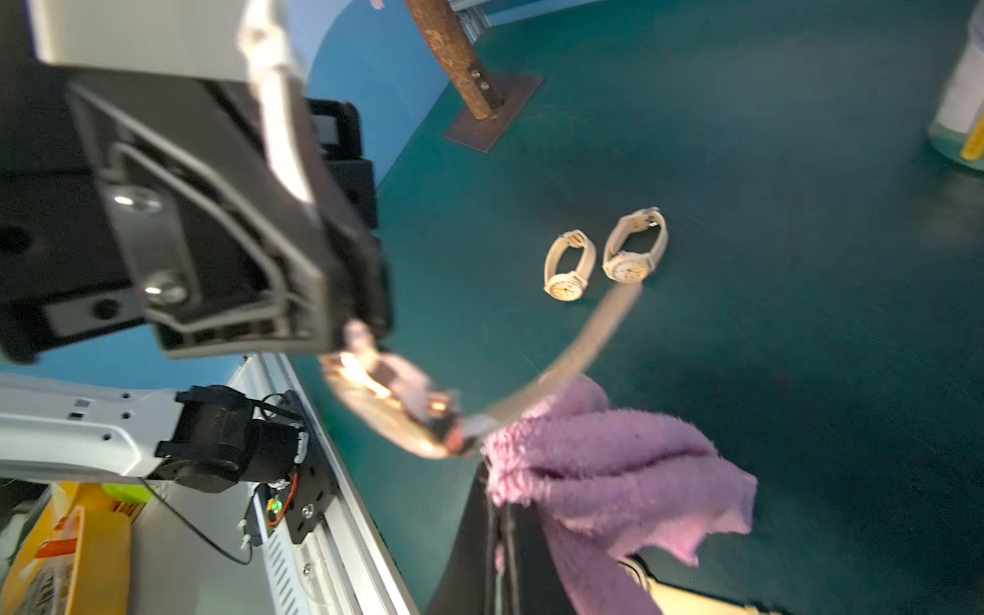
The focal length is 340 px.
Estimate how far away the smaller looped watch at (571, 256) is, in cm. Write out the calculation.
True span ≈ 7.3 cm
Opposite edges: (557, 299), (580, 231)
Span in the image = sqrt((580 - 557)^2 + (299 - 231)^2) = 72 px
Distance from the camera = focal length * true span / span in the image = 340 * 7.3 / 72 = 34.5 cm
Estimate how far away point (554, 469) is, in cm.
8.3
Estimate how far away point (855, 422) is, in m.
0.21
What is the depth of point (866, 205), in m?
0.25
